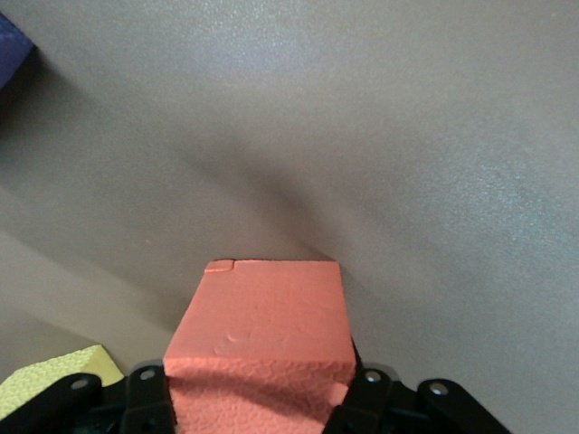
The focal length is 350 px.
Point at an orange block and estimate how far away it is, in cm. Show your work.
Location: (260, 359)
Edge pixels: (168, 347), (352, 347)
Size in the image = 352 - 168 = 184 px
Physical size: about 5.8 cm
Depth = focal length * physical size / size in the image = 350 * 5.8 / 184 = 11.0 cm
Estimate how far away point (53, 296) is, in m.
0.179
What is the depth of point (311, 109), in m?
0.138
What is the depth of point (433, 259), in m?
0.159
